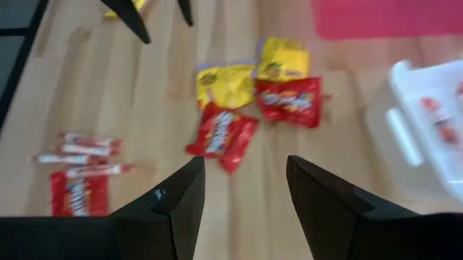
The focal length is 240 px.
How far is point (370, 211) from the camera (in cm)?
6.1
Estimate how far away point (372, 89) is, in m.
0.304
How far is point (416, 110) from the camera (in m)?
0.282
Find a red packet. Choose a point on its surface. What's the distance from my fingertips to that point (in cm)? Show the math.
Where the fingertips would meet: pixel (253, 169), depth ≈ 10.9 cm
Red packet: pixel (79, 194), depth ≈ 27.9 cm
Forward = object depth - fingertip depth = 27.9 - 10.9 = 17.0 cm
Right of the fingertips ≈ -19.0 cm
Down from the fingertips ≈ 6.0 cm
Distance = sqrt(forward^2 + right^2 + down^2) = sqrt(17.0^2 + (-19.0)^2 + 6.0^2) = 26.2 cm
